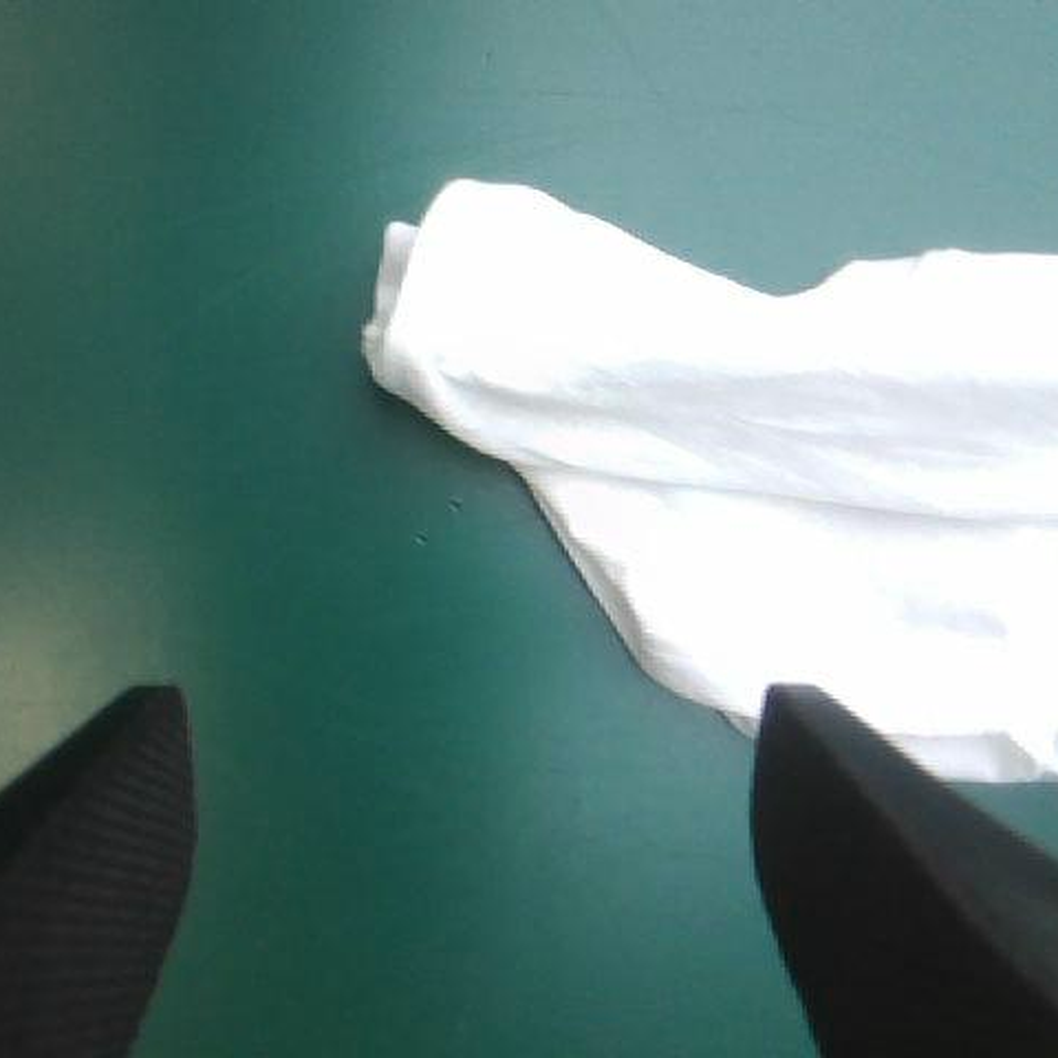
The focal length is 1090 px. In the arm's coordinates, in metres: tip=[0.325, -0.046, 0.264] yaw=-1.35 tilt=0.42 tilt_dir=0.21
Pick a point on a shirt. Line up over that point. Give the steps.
Shirt: pixel (836, 419)
Where the gripper would land: (476, 622)
Error right in the picture: about 0.093 m
Error up in the picture: about 0.051 m
Picture right, in the arm's axes = (cos(yaw), sin(yaw)) = (cos(-1.35), sin(-1.35)) = (0.219, -0.976)
Picture up, in the arm's axes = (-sin(yaw), cos(yaw)) = (0.976, 0.219)
Move = error right * picture right + error up * picture up = 0.093 * (0.219, -0.976) + 0.051 * (0.976, 0.219) = (0.070, -0.080) m
Target = tip + move = (0.325, -0.046) + (0.070, -0.080) = (0.395, -0.126) m
Distance to move = sqrt(0.070^2 + (-0.080)^2) = 0.106 m
Lined up already (within 0.02 m)? 0.106 >= 0.02, so no
